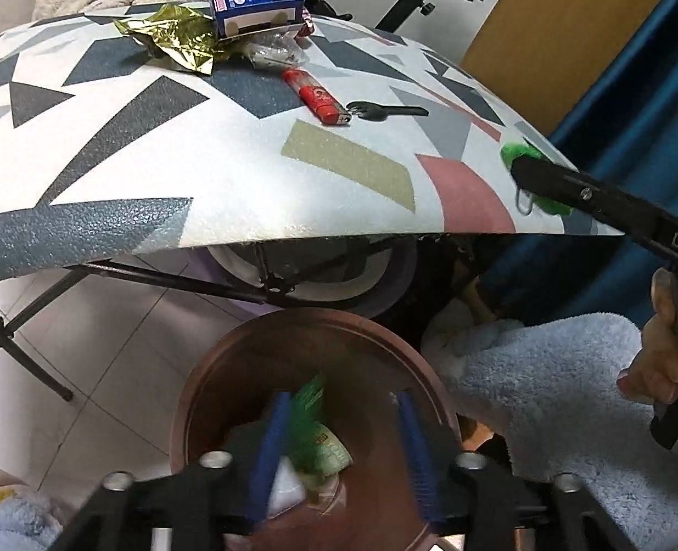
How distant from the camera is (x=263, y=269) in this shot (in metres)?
0.417

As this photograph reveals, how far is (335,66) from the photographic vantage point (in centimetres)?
31.4

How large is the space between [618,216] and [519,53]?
2.469 ft

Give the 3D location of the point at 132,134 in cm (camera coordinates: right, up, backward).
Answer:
(-12.0, 8.6, -15.8)

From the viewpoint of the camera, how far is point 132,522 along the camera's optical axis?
0.051 meters

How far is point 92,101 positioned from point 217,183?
0.141m

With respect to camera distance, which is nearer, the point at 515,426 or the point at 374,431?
the point at 515,426

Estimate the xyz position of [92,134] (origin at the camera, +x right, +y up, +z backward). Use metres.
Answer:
(-0.146, 0.089, -0.150)

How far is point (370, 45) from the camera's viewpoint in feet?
1.436

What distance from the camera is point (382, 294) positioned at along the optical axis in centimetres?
55.7

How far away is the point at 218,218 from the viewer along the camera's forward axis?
5.88 inches

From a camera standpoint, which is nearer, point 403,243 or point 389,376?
point 389,376

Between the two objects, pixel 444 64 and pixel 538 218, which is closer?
pixel 538 218

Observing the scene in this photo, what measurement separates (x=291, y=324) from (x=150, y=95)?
0.228m

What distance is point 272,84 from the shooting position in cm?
24.1

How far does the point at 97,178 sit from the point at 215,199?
0.066 meters

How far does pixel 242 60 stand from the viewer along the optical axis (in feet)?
0.848
